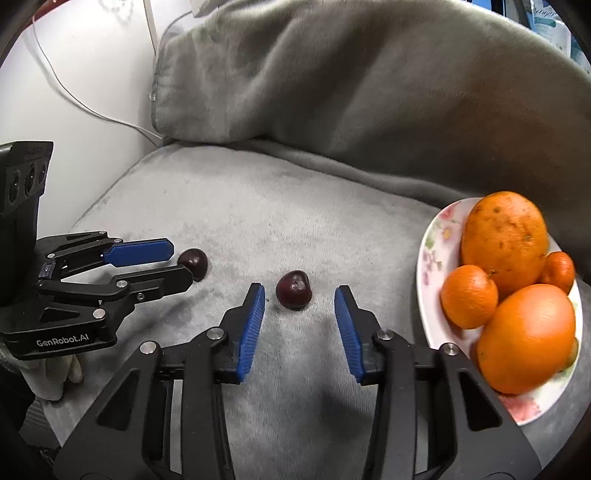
Q: Find the distance between point column 441, row 313 and point column 272, row 312. Give it in millimeters.
A: ~104 mm
Q: Point column 217, row 357 — depth (millimeters)?
A: ~68 mm
Q: Straight-line distance, point column 161, row 110 to point column 226, row 380 (millimeters)?
A: ~365 mm
Q: I'm wondering how far point column 132, row 291 is from point column 208, row 182. Give it in millimeters.
A: ~171 mm
